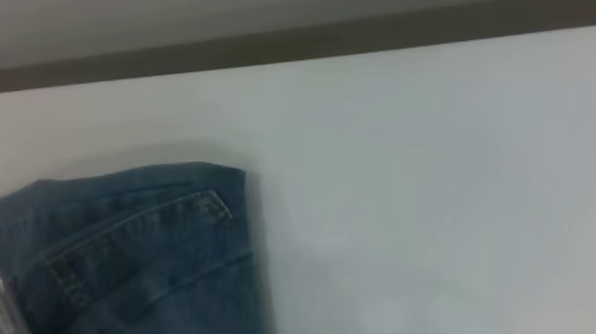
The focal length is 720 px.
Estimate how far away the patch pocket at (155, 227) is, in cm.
50.4
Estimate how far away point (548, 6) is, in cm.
49.8
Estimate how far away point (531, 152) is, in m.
0.416
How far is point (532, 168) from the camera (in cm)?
41.4
